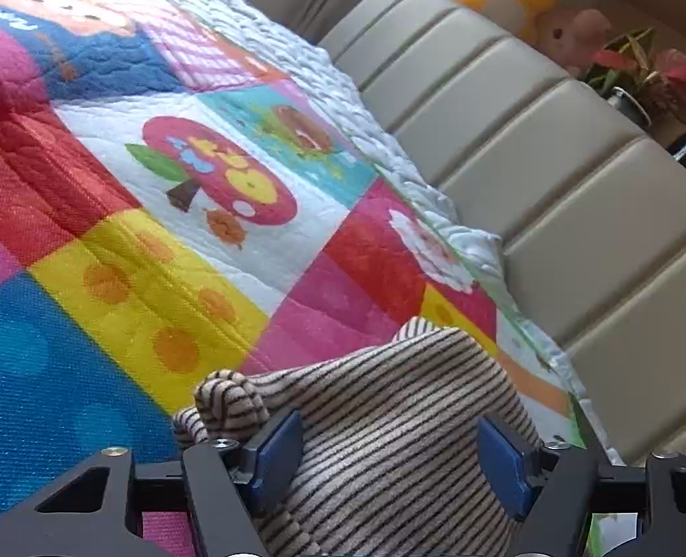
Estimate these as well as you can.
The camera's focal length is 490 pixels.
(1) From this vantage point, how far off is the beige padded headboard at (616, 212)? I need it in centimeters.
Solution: 61.7 centimetres
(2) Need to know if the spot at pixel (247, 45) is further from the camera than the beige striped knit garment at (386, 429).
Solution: Yes
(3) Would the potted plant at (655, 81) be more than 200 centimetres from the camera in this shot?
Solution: No
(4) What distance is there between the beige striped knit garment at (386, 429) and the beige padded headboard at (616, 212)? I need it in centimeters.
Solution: 61.5 centimetres
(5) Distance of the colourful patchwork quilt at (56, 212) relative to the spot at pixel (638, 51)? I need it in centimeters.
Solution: 105.4 centimetres
